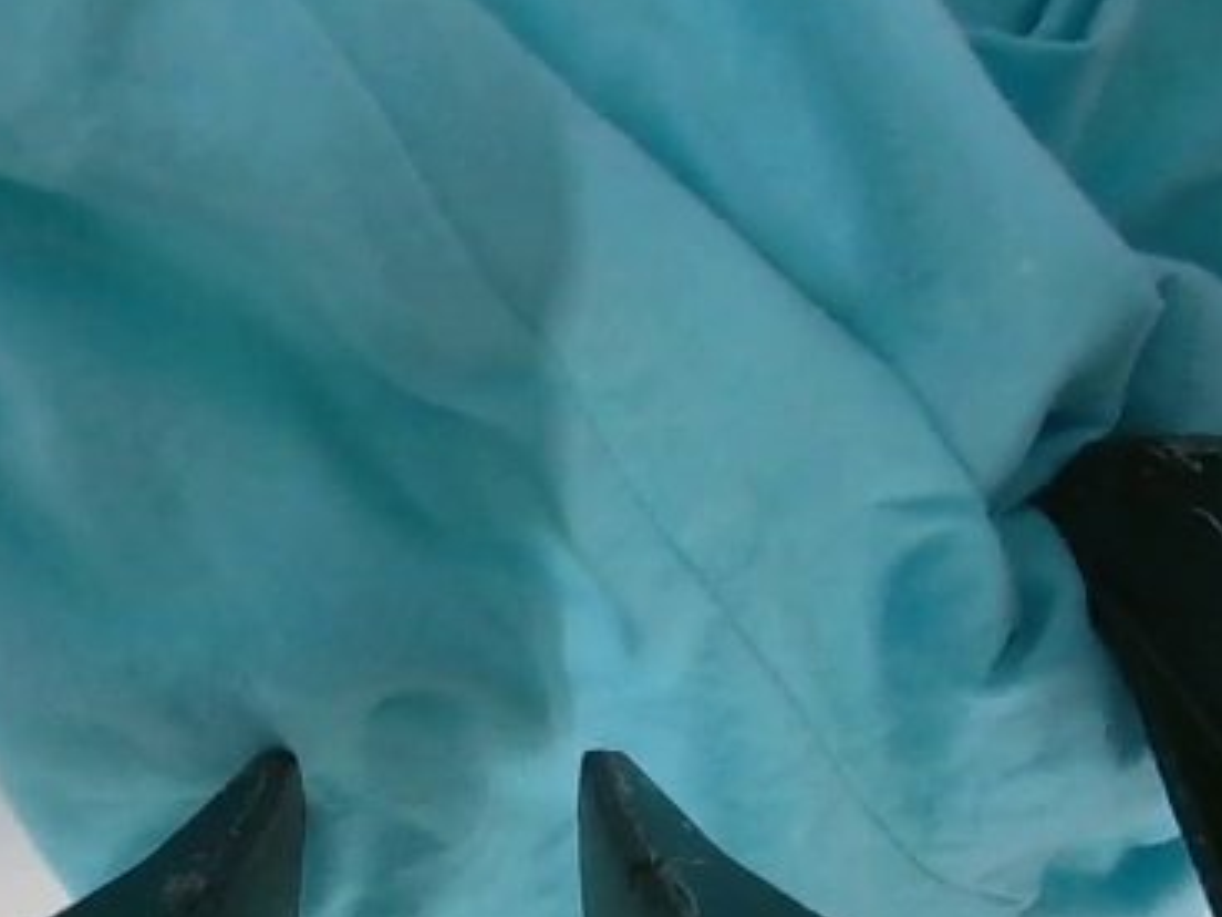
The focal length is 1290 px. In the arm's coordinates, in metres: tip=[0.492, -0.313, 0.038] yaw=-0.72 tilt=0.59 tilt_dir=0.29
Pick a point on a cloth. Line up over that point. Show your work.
Cloth: at (426, 304)
Where the gripper would land: (415, 765)
Error right in the picture ≈ 0.002 m
Error up in the picture ≈ 0.052 m
Picture right, in the arm's axes = (cos(yaw), sin(yaw)) = (cos(-0.72), sin(-0.72)) = (0.752, -0.659)
Picture up, in the arm's axes = (-sin(yaw), cos(yaw)) = (0.659, 0.752)
Move = error right × picture right + error up × picture up = 0.002 × (0.752, -0.659) + 0.052 × (0.659, 0.752) = (0.036, 0.038) m
Goal = tip + move = (0.492, -0.313) + (0.036, 0.038) = (0.528, -0.275) m
Length of the move = √(0.036² + 0.038²) = 0.052 m
Lined up to begin with (within 0.02 m)? 0.052 ≥ 0.02, so no
